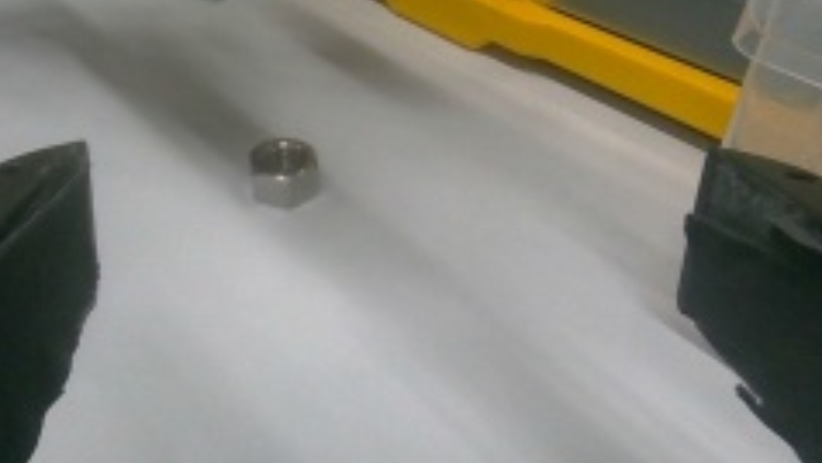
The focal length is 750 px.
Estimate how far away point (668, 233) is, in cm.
22.6
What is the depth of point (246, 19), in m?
0.346
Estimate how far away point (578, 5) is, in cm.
28.6
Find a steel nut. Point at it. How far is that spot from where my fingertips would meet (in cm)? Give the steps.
Where the fingertips would meet: pixel (372, 188), depth ~ 11.2 cm
Steel nut: pixel (281, 157), depth ~ 24.0 cm
Ahead = object depth - fingertip depth = 24.0 - 11.2 = 12.8 cm
Right of the fingertips ~ -1.9 cm
Down from the fingertips ~ -0.2 cm
Distance = sqrt(ahead**2 + right**2 + down**2) = sqrt(12.8**2 + (-1.9)**2 + (-0.2)**2) = 12.9 cm
